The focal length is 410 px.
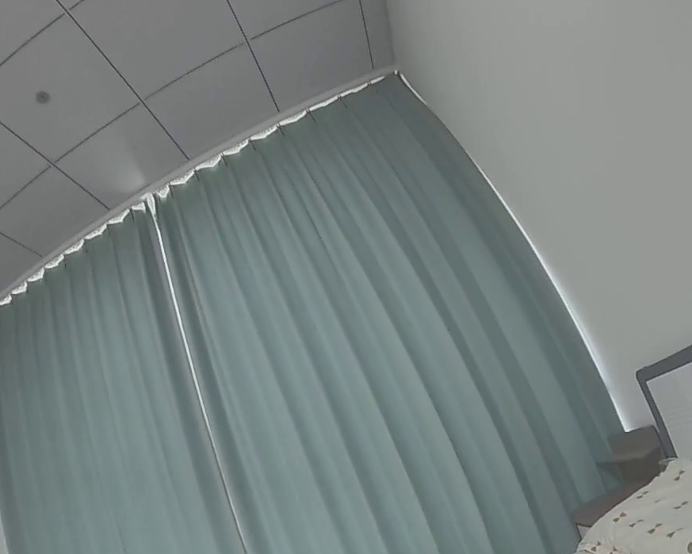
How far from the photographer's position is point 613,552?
0.88 m

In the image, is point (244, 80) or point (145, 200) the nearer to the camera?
point (244, 80)

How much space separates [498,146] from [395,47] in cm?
103.0

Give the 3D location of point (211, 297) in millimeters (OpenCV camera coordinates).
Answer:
(-690, 91, 2060)

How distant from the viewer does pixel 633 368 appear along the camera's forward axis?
133.3 cm

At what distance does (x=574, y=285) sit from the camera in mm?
1620

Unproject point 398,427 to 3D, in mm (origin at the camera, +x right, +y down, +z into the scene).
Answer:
(231, 617, 1645)

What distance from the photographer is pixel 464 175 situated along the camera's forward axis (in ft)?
6.91

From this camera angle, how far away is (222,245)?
218.6 centimetres

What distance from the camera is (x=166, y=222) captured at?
2.34 m

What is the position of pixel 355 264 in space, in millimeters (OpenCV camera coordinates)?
(47, -61, 1999)

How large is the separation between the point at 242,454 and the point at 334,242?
3.637ft

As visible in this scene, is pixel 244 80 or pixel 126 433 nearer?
pixel 126 433

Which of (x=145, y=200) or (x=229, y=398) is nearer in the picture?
(x=229, y=398)

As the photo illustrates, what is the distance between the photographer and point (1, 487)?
1796 millimetres

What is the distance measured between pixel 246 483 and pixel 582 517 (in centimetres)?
143.3

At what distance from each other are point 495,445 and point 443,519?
370mm

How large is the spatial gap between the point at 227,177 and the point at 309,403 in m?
1.42

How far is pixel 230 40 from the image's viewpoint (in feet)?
6.34

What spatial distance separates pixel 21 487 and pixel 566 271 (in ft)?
10.25

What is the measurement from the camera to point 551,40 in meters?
1.14
